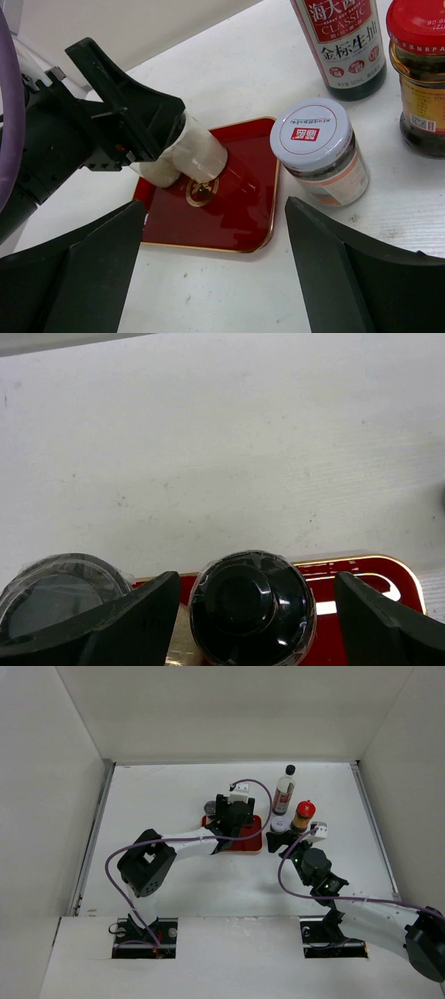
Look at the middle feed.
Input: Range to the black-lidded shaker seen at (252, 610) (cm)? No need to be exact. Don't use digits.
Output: Twelve centimetres
